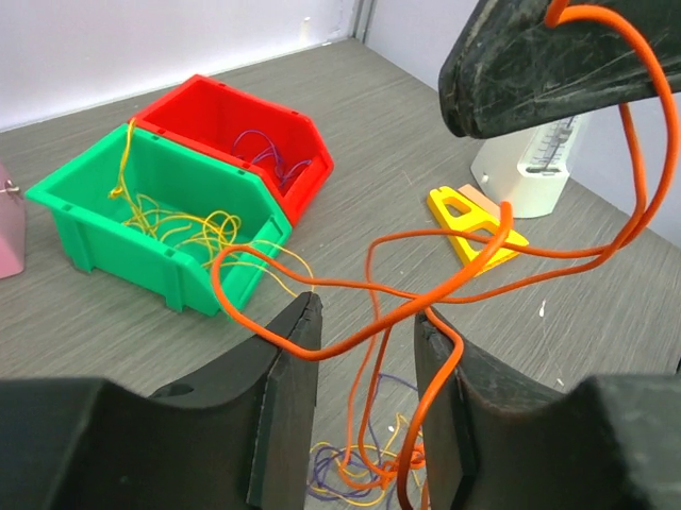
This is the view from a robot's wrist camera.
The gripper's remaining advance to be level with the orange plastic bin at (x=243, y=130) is 0.38 meters.
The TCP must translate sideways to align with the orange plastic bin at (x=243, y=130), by 0.15 meters left.
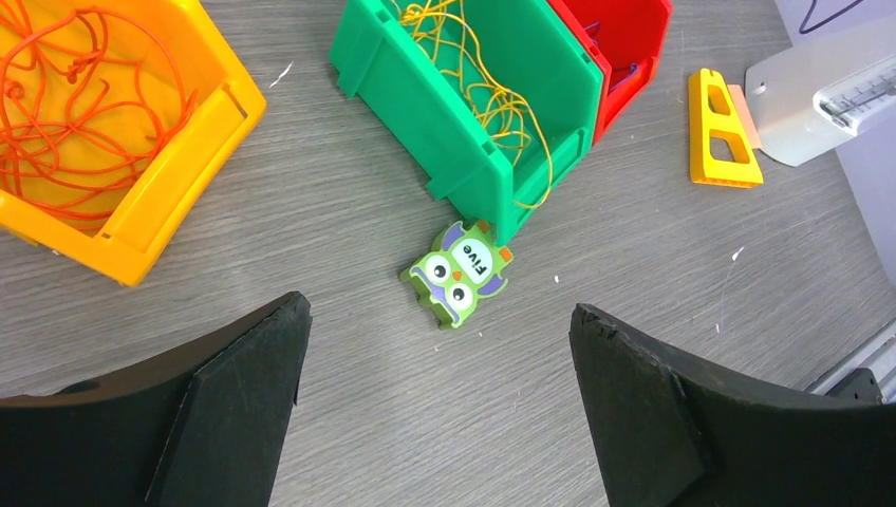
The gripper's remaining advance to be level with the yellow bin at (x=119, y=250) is 0.05 meters.
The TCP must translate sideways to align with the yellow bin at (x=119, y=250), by 0.14 meters left.
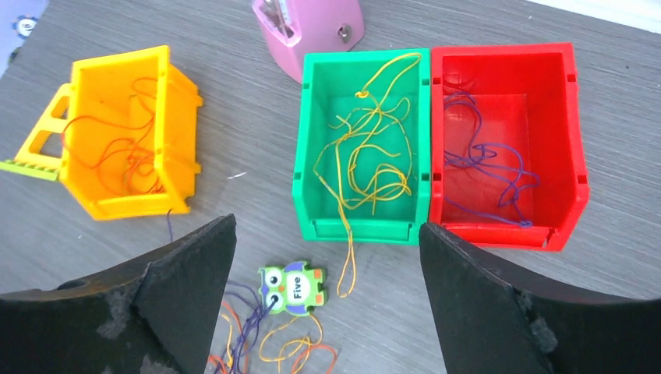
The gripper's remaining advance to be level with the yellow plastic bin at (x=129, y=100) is 0.29 meters.
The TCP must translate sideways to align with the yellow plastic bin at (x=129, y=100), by 0.27 meters left.
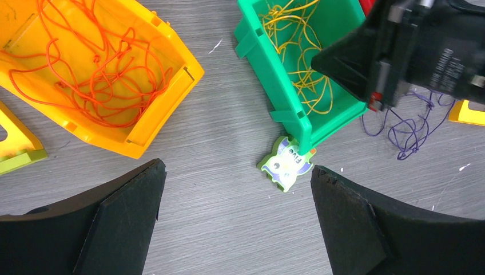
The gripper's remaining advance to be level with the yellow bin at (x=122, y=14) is 0.15 meters.
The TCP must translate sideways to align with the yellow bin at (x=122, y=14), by 0.11 meters left.
